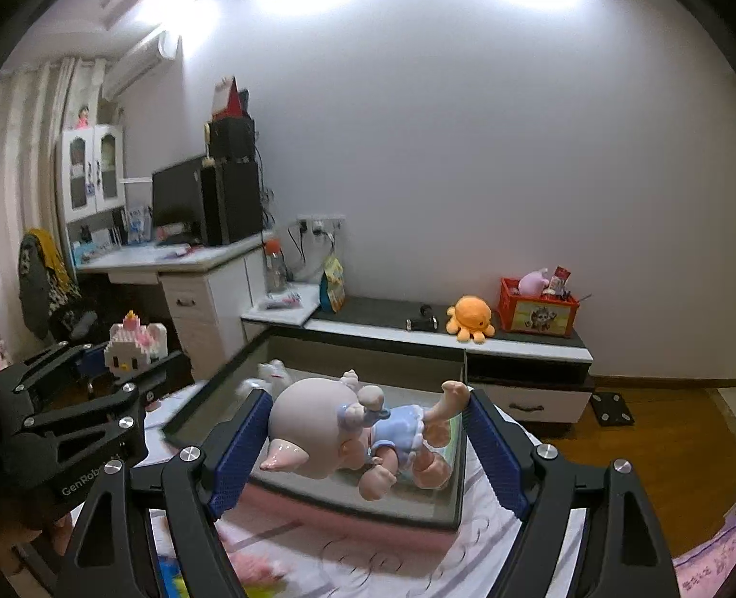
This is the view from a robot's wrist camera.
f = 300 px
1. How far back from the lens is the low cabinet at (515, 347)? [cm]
approximately 98.0 centimeters
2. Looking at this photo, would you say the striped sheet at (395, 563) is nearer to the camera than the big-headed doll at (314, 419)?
nope
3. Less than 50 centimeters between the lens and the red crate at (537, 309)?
nope
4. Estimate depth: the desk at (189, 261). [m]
approximately 0.960 meters
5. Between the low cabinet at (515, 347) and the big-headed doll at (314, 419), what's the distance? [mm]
approximately 1065 millimeters
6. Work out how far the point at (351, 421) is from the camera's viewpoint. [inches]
approximately 3.4 inches
